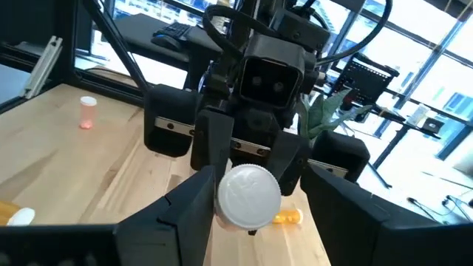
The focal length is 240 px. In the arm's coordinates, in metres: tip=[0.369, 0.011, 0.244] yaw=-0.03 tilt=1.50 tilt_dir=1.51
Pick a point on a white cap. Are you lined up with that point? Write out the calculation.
White cap: pixel (248, 194)
Spot straight below the gripper: below the image
Error right in the image ≈ -0.007 m
Error up in the image ≈ -0.014 m, ignoring height (the point only appears above the landing spot because of the viewpoint)
Image right, in the arm's axes = (cos(yaw), sin(yaw)) = (cos(-0.03), sin(-0.03)) = (1.000, -0.030)
Image up, in the arm's axes = (-sin(yaw), cos(yaw)) = (0.030, 1.000)
Move = error right × image right + error up × image up = -0.007 × (1.000, -0.030) + (-0.014) × (0.030, 1.000) = (-0.007, -0.014) m
Target = tip + move = (0.369, 0.011) + (-0.007, -0.014) = (0.362, -0.003) m
Distance to move = √((-0.007)² + (-0.014)²) = 0.016 m
Lined up (within 0.02 m)? 0.016 < 0.02, so yes
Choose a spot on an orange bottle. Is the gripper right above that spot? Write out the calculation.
Orange bottle: pixel (290, 216)
Spot straight below the gripper: below the image
Error right in the image ≈ 0.179 m
Error up in the image ≈ 0.257 m
Image right, in the arm's axes = (cos(yaw), sin(yaw)) = (cos(-0.03), sin(-0.03)) = (1.000, -0.030)
Image up, in the arm's axes = (-sin(yaw), cos(yaw)) = (0.030, 1.000)
Move = error right × image right + error up × image up = 0.179 × (1.000, -0.030) + 0.257 × (0.030, 1.000) = (0.187, 0.252) m
Target = tip + move = (0.369, 0.011) + (0.187, 0.252) = (0.556, 0.263) m
Distance to move = √(0.187² + 0.252²) = 0.314 m
Lined up (within 0.02 m)? 0.314 ≥ 0.02, so no
